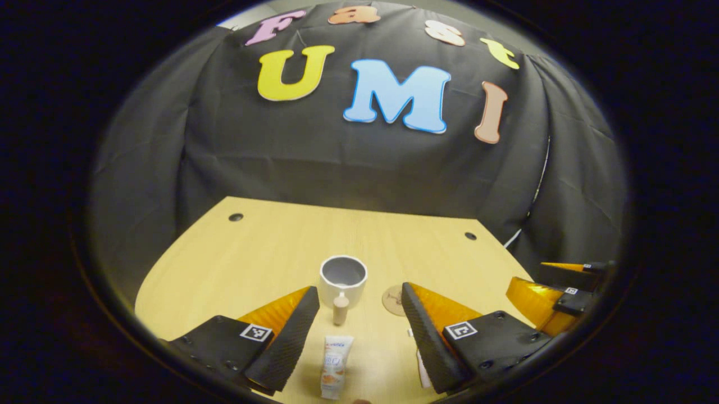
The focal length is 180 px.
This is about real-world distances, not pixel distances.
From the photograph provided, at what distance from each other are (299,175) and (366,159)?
0.905 feet

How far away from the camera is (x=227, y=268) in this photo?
335mm

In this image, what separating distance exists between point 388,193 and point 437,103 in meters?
0.48

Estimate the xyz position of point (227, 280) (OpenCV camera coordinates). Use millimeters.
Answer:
(-309, 198, 300)

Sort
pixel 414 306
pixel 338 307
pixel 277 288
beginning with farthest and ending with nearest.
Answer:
pixel 277 288
pixel 338 307
pixel 414 306

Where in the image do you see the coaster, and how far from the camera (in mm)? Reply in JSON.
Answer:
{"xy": [392, 299], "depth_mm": 350}

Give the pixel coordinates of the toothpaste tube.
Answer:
(335, 367)

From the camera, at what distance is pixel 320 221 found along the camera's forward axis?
633 mm

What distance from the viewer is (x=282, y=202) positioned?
730mm

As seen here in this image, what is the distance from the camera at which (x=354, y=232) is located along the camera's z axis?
0.60 metres

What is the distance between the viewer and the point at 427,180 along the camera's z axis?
72.1cm

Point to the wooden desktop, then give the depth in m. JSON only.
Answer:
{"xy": [253, 264], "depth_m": 0.376}

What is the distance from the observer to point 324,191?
72.4cm

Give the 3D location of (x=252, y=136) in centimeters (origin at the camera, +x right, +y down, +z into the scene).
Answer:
(-44.0, -32.5, 59.3)

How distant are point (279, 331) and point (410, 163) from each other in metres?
0.72

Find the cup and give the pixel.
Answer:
[343,279]

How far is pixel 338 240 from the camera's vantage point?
1.781 ft

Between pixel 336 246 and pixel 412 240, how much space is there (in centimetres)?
26.4

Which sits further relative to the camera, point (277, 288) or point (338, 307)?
point (277, 288)

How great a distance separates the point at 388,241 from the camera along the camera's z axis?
0.57 meters

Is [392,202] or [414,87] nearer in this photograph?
[414,87]
